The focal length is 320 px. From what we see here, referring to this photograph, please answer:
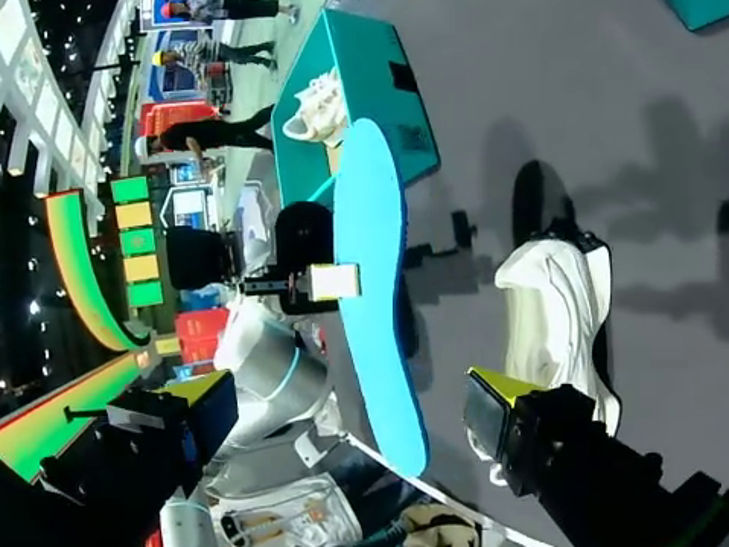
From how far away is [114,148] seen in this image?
576.2 centimetres

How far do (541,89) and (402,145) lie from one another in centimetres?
20.6

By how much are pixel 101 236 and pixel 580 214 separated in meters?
8.410

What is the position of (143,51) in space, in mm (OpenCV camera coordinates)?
(-5607, -5648, 5295)

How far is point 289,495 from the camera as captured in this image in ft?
3.611

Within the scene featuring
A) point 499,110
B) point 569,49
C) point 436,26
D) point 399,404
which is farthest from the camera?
point 436,26

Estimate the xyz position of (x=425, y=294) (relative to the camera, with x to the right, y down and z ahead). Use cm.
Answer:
(10.2, 3.6, 53.6)

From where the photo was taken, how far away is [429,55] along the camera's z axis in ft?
1.348

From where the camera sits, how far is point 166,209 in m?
6.452

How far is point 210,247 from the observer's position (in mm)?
6258

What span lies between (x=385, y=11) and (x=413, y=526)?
2104mm

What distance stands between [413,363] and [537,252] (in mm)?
405

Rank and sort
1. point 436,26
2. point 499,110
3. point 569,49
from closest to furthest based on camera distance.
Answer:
point 569,49 < point 499,110 < point 436,26

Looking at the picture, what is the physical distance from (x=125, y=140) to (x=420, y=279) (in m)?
8.658

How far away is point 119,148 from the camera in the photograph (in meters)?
5.828

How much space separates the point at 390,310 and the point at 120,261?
8.050 metres

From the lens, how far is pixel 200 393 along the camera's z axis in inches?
3.29

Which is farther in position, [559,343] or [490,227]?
[490,227]

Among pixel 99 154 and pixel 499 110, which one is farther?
pixel 99 154

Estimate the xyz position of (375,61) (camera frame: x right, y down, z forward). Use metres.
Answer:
(0.020, -0.327, 0.423)

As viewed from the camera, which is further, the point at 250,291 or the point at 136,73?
the point at 136,73

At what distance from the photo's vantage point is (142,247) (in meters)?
6.307

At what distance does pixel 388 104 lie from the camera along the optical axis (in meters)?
0.421
